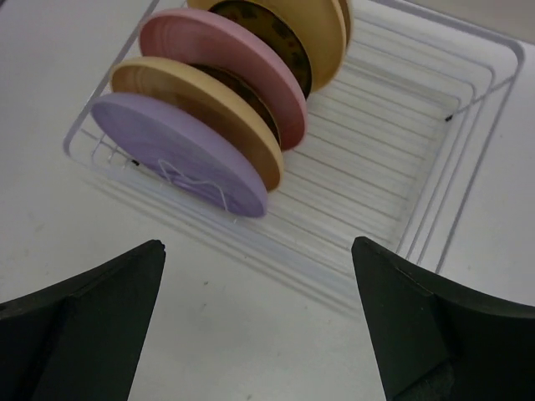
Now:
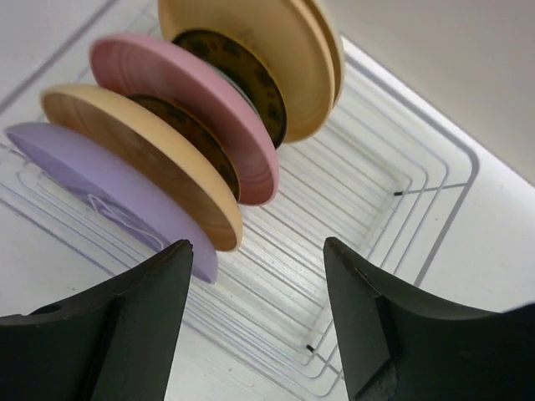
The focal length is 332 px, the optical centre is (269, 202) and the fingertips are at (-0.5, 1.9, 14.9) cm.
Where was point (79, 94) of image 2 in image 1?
[136, 62]
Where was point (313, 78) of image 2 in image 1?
[326, 20]
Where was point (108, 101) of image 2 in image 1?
[158, 62]
